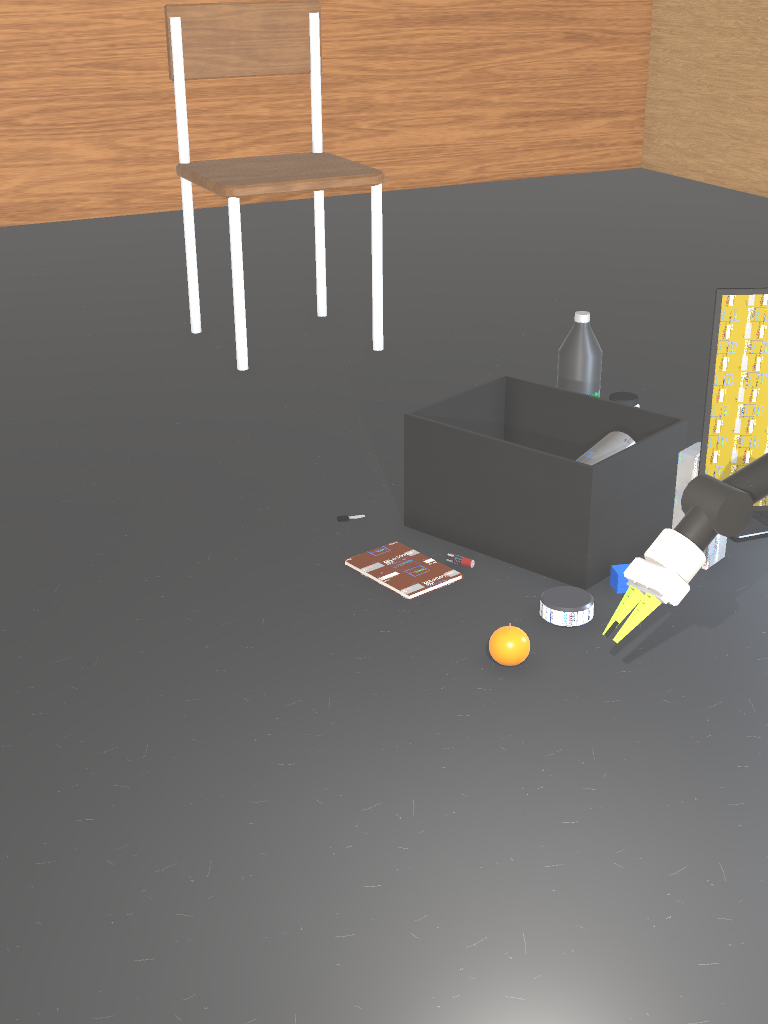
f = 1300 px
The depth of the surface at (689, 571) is 1.78 m.
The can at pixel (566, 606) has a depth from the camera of 2.03 m.
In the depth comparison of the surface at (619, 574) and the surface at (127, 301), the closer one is the surface at (619, 574).
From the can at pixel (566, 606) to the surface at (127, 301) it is 2.30 m.
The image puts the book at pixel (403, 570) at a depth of 2.21 m.
